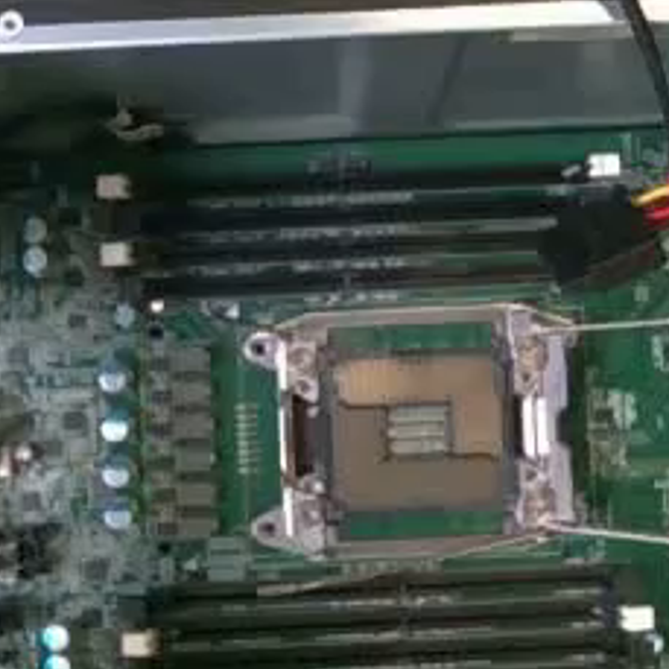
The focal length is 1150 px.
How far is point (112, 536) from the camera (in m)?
0.360
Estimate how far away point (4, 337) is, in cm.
36.3
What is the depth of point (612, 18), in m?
0.214
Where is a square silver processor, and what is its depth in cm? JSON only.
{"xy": [425, 448], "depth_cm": 36.0}
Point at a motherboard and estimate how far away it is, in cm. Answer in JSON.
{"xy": [314, 468], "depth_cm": 35.9}
